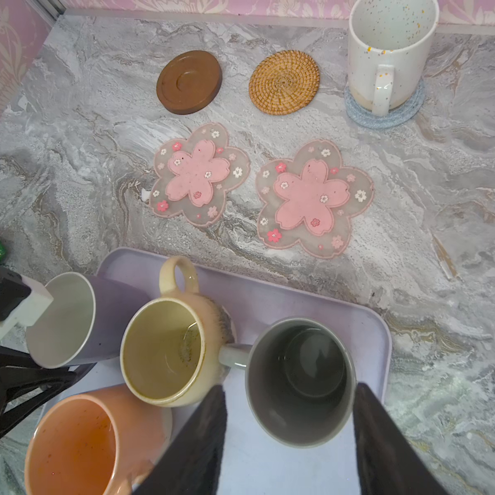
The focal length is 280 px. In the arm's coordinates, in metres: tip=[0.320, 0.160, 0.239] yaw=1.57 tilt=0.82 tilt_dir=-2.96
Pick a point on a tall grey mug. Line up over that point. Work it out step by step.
Tall grey mug: at (297, 363)
Where the gripper would land: (322, 362)
Offset right in the picture ≈ -0.027 m
Offset up in the picture ≈ 0.000 m
Picture right, in the arm's axes = (cos(yaw), sin(yaw)) = (cos(1.57), sin(1.57)) = (0.001, 1.000)
Picture up, in the arm's axes = (-sin(yaw), cos(yaw)) = (-1.000, 0.001)
Move = offset right × picture right + offset up × picture up = -0.027 × (0.001, 1.000) + 0.000 × (-1.000, 0.001) = (0.000, -0.027) m
Target = tip + move = (0.320, 0.160) + (0.000, -0.027) = (0.320, 0.133) m
Distance to move = √(0.000² + (-0.027)²) = 0.027 m
Lined up already (within 0.02 m)? 0.027 ≥ 0.02, so no
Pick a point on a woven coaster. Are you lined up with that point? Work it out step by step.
Woven coaster: at (286, 78)
Where the gripper would land: (322, 362)
Offset right in the picture ≈ -0.037 m
Offset up in the picture ≈ 0.370 m
Picture right, in the arm's axes = (cos(yaw), sin(yaw)) = (cos(1.57), sin(1.57)) = (0.001, 1.000)
Picture up, in the arm's axes = (-sin(yaw), cos(yaw)) = (-1.000, 0.001)
Move = offset right × picture right + offset up × picture up = -0.037 × (0.001, 1.000) + 0.370 × (-1.000, 0.001) = (-0.370, -0.037) m
Target = tip + move = (0.320, 0.160) + (-0.370, -0.037) = (-0.050, 0.123) m
Distance to move = √((-0.370)² + (-0.037)²) = 0.372 m
Lined up (within 0.02 m)? 0.372 ≥ 0.02, so no
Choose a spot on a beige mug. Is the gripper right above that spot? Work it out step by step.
Beige mug: at (176, 335)
Where the gripper would land: (322, 362)
Offset right in the picture ≈ -0.160 m
Offset up in the picture ≈ 0.027 m
Picture right, in the arm's axes = (cos(yaw), sin(yaw)) = (cos(1.57), sin(1.57)) = (0.001, 1.000)
Picture up, in the arm's axes = (-sin(yaw), cos(yaw)) = (-1.000, 0.001)
Move = offset right × picture right + offset up × picture up = -0.160 × (0.001, 1.000) + 0.027 × (-1.000, 0.001) = (-0.027, -0.160) m
Target = tip + move = (0.320, 0.160) + (-0.027, -0.160) = (0.293, 0.000) m
Distance to move = √((-0.027)² + (-0.160)²) = 0.162 m
Lined up (within 0.02 m)? 0.162 ≥ 0.02, so no
